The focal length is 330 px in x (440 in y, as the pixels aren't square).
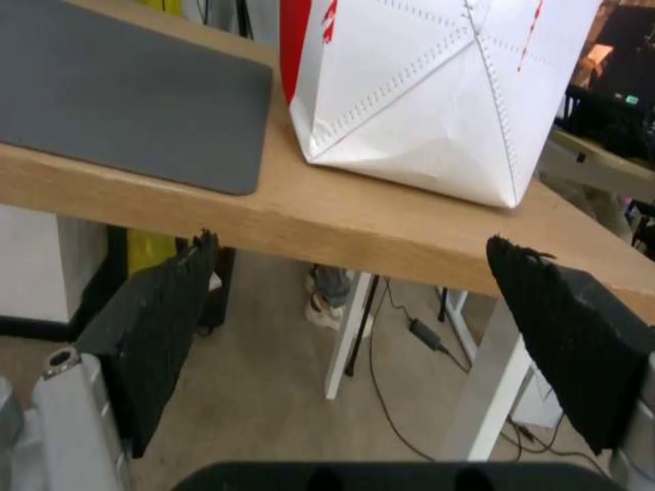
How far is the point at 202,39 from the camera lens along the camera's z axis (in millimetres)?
553

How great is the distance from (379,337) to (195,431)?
29.74 inches

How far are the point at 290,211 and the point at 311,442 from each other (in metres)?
0.91

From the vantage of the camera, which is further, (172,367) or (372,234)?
(372,234)

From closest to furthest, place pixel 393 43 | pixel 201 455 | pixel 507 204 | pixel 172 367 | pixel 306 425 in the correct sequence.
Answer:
pixel 172 367, pixel 393 43, pixel 507 204, pixel 201 455, pixel 306 425

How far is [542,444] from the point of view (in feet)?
4.22

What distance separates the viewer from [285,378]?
110.6 cm

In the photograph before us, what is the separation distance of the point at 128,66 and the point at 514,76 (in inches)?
13.25

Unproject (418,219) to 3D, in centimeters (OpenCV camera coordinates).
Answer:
(6.0, -1.3, 21.9)

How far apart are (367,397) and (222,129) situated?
103.1cm

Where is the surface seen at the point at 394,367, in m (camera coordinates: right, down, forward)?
(0.257, 0.353, 1.285)

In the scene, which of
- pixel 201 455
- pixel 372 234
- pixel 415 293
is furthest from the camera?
pixel 415 293

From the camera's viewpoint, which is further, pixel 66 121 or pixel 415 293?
pixel 415 293

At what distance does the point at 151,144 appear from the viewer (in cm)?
21.0

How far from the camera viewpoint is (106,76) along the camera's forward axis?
28.1 centimetres

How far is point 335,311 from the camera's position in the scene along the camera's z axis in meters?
1.32

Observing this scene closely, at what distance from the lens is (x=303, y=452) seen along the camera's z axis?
952mm

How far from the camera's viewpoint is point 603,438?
7.9cm

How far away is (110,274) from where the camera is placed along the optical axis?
1149 millimetres

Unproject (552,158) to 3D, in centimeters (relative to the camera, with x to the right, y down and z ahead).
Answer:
(72.1, -20.9, 105.6)

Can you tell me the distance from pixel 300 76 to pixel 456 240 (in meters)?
0.14

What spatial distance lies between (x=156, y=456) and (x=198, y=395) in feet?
0.54

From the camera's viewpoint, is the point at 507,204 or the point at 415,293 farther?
the point at 415,293
